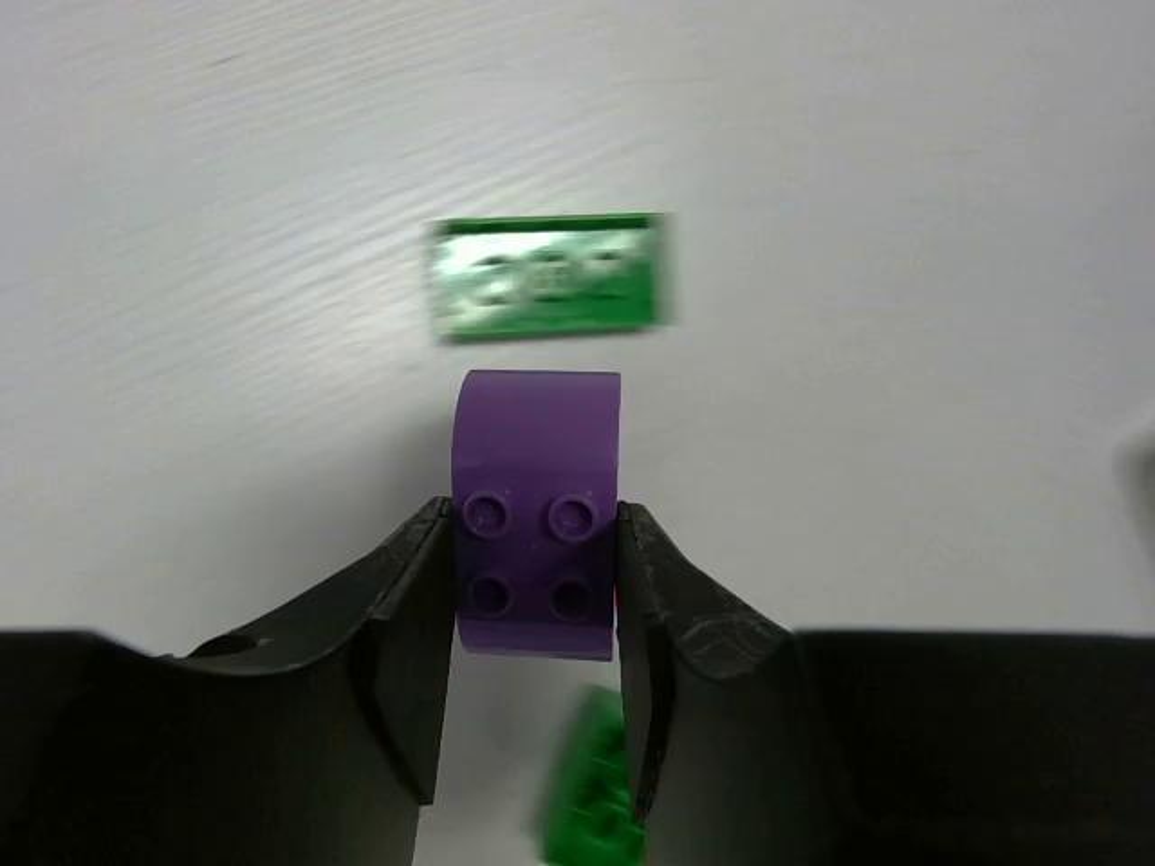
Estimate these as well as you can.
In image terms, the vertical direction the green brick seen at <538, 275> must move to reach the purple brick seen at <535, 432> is down.
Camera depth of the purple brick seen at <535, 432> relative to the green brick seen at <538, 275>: closer.
